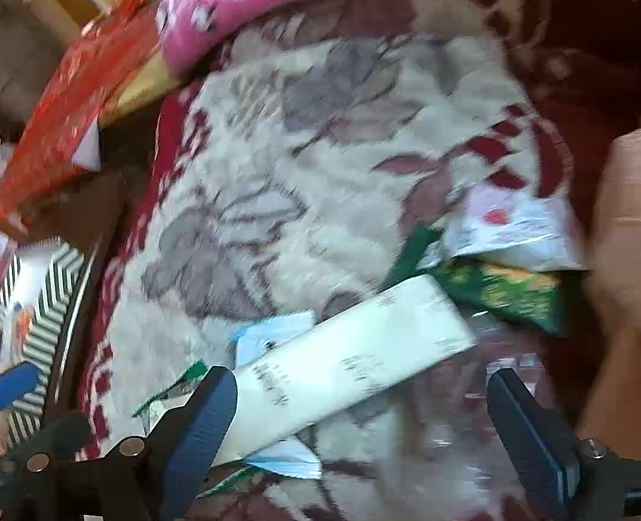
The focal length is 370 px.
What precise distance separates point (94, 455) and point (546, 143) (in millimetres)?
431

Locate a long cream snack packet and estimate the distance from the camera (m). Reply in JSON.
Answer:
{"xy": [349, 367], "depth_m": 0.147}

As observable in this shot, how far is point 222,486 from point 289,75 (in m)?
0.330

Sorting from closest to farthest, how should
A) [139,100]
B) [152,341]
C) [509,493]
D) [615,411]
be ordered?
1. [615,411]
2. [509,493]
3. [152,341]
4. [139,100]

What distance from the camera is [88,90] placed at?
0.786 meters

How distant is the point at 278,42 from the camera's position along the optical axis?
0.344m

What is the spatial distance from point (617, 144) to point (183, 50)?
18.15 inches

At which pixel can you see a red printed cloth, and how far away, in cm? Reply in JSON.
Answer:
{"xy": [80, 98], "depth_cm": 79.4}

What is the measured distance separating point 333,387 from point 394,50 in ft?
0.885

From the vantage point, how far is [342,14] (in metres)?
0.298

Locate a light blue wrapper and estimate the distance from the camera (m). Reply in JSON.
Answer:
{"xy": [271, 331], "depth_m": 0.191}

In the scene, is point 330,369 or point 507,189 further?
point 507,189

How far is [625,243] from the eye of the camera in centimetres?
11.5

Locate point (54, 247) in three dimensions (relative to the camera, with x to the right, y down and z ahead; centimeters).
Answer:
(-30.1, -1.6, 33.5)

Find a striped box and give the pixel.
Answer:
(44,313)

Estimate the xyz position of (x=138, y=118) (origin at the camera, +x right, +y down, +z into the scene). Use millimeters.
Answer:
(-338, -258, 578)

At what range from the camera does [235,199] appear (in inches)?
11.00

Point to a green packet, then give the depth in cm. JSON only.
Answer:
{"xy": [504, 289], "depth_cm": 16.0}

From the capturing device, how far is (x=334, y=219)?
23.6cm

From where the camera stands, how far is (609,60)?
199mm

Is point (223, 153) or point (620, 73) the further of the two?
point (223, 153)

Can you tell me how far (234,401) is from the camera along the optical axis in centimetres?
11.4
